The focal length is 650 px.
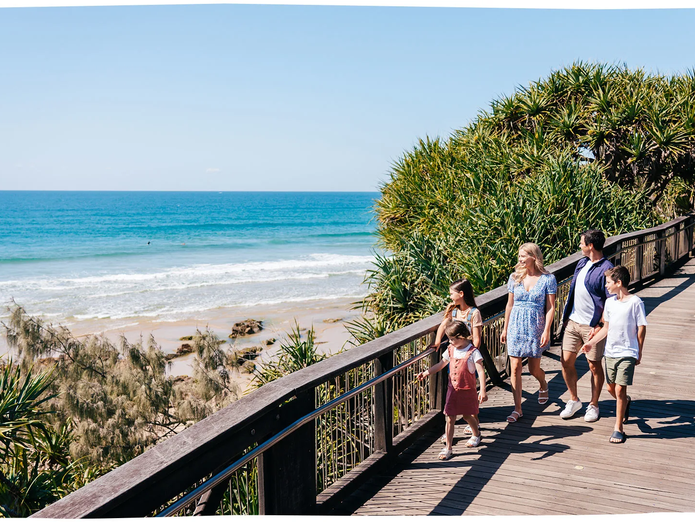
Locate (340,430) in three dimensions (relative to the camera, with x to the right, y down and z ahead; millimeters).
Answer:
(-55, 1244, 4803)

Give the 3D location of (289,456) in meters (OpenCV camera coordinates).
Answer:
(-0.31, 1.04, 3.48)

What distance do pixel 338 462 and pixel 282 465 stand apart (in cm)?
103

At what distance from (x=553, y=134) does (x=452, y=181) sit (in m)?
3.12

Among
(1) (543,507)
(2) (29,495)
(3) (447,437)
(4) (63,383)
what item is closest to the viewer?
(1) (543,507)

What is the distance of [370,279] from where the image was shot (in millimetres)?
14641

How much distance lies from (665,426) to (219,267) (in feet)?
143

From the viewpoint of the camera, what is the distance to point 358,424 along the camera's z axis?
221 inches

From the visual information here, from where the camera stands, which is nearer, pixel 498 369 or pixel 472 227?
pixel 498 369

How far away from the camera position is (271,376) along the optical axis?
29.6 feet

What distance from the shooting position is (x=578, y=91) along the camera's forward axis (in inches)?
730

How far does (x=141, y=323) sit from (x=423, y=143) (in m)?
14.4

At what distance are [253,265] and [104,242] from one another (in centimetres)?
2512

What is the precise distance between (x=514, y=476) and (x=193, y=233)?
72158mm

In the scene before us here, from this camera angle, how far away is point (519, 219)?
13046mm

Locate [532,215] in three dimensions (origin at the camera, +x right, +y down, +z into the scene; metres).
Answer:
(3.74, -0.92, 13.12)

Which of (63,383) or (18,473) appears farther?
(63,383)

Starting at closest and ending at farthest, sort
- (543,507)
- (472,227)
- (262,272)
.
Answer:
(543,507) → (472,227) → (262,272)

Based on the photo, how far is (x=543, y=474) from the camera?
445cm

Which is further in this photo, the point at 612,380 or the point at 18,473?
the point at 18,473

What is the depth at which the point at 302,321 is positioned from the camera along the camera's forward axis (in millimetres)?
26232

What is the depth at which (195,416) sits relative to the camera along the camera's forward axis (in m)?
10.3

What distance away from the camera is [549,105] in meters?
18.7
